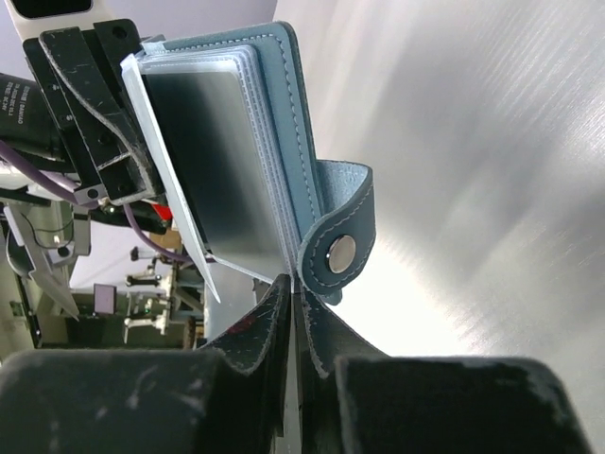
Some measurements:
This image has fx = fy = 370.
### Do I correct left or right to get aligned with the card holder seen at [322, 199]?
right

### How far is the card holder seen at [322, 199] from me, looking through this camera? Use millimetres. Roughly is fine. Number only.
128

